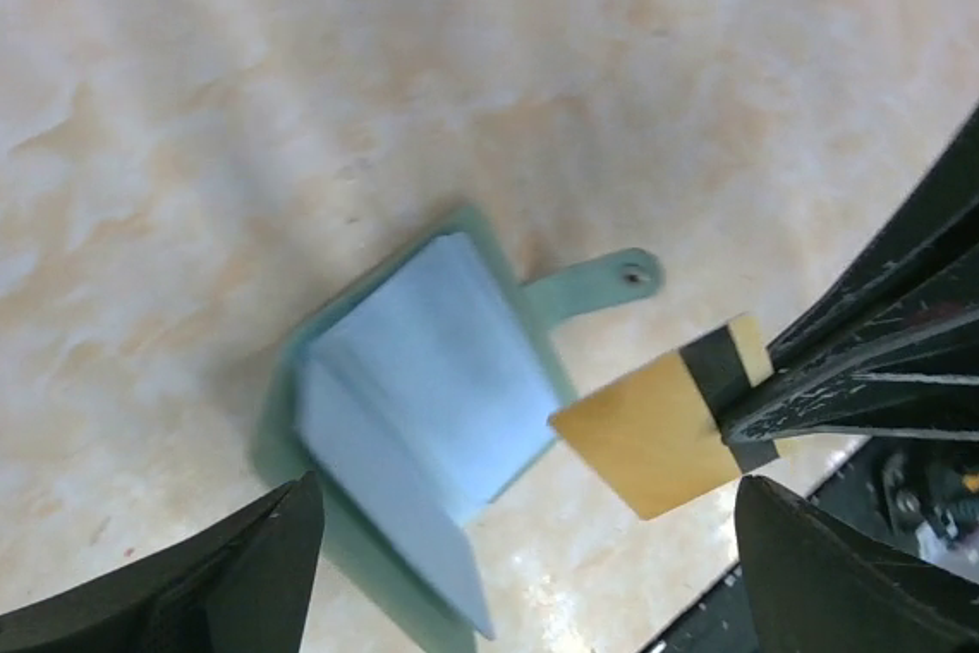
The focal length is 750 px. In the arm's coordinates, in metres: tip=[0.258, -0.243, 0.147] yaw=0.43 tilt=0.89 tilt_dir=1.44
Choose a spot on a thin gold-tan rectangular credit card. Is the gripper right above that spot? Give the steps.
Thin gold-tan rectangular credit card: at (660, 435)
Where the gripper would land: (331, 411)
Offset right in the picture ~ 0.055 m
Offset up in the picture ~ 0.002 m
Picture right, in the arm's axes = (cos(yaw), sin(yaw)) = (cos(0.43), sin(0.43)) = (0.909, 0.417)
Picture up, in the arm's axes = (-sin(yaw), cos(yaw)) = (-0.417, 0.909)
Move = offset right * picture right + offset up * picture up = 0.055 * (0.909, 0.417) + 0.002 * (-0.417, 0.909) = (0.049, 0.025) m
Goal = tip + move = (0.258, -0.243) + (0.049, 0.025) = (0.307, -0.218) m
Distance to move = sqrt(0.049**2 + 0.025**2) = 0.055 m
Lined up (within 0.02 m)? 0.055 >= 0.02, so no
